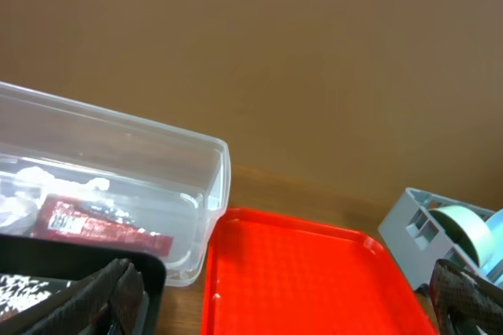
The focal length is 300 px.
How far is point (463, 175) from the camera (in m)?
0.73
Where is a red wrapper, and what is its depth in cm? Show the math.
Location: (67, 224)
Edges: (38, 215), (158, 233)
Size in pixels = sqrt((158 - 38)**2 + (233 - 215)**2) = 121 px
Physical size ~ 12.6 cm
Depth = focal length * physical size / size in pixels = 300 * 12.6 / 121 = 31.2 cm
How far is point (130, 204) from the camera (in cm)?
28.1
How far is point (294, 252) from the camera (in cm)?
44.8
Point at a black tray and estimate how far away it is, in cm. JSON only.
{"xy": [23, 256], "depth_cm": 27.5}
